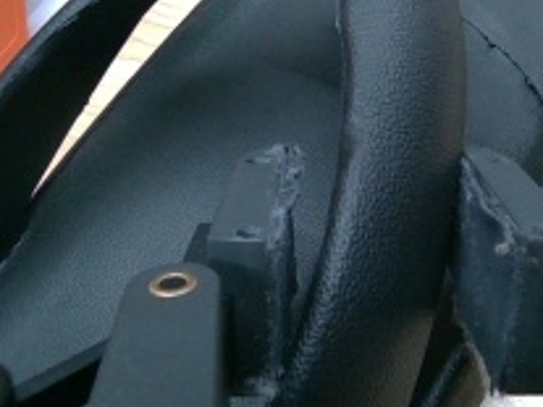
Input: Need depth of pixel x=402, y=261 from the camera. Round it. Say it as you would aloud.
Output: Eight centimetres
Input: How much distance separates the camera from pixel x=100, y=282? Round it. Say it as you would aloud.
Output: Thirteen centimetres
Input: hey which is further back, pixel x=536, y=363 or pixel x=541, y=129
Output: Pixel x=541, y=129
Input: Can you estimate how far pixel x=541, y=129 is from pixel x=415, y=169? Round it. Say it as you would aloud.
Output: Four centimetres
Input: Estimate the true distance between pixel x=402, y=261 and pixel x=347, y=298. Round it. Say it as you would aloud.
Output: One centimetre
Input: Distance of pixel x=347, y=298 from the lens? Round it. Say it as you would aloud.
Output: Seven centimetres
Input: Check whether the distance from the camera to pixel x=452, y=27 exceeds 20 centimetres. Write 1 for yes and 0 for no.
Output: 0
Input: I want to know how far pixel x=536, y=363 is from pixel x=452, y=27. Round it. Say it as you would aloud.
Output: Five centimetres
